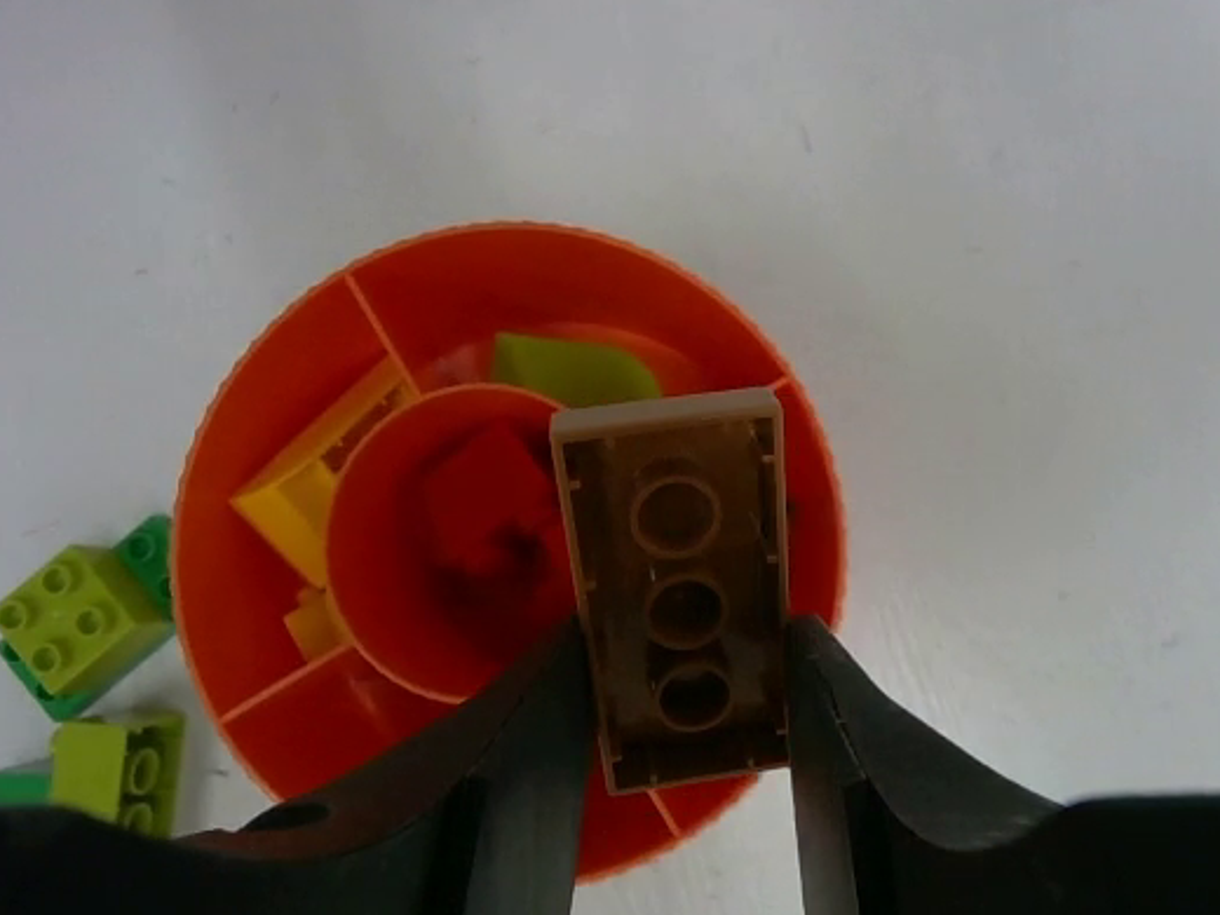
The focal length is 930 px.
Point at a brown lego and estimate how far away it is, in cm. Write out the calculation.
Pixel: (669, 482)
Edges: (577, 603), (784, 577)
Apparent span = sqrt((784 - 577)^2 + (603 - 577)^2) = 209 px
True span ≈ 3.1 cm
Distance = focal length * true span / apparent span = 930 * 3.1 / 209 = 13.8 cm
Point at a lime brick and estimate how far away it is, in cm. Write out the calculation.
Pixel: (80, 618)
Edges: (37, 570), (122, 674)
Apparent span = sqrt((122 - 37)^2 + (674 - 570)^2) = 134 px
True span ≈ 3.9 cm
Distance = focal length * true span / apparent span = 930 * 3.9 / 134 = 27.1 cm
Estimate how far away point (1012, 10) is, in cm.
31.4
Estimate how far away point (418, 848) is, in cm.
6.5
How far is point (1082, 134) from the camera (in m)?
0.31
